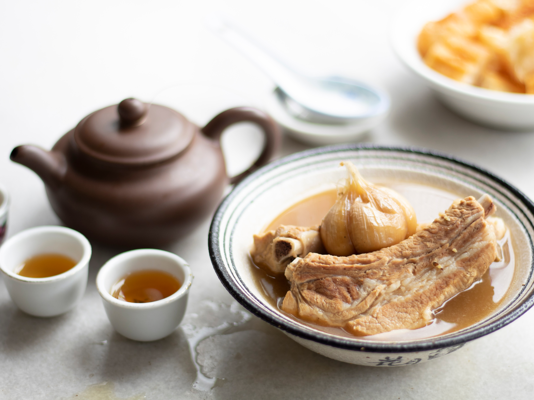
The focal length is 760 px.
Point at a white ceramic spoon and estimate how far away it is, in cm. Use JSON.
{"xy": [308, 88], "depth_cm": 57.4}
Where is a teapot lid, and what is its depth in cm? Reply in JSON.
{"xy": [133, 134], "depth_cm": 42.1}
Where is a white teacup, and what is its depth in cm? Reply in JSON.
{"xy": [145, 312], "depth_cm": 37.4}
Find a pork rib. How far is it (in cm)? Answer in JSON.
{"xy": [395, 275], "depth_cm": 36.5}
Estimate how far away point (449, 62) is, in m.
0.536
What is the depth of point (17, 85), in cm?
61.3
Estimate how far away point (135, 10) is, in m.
0.744
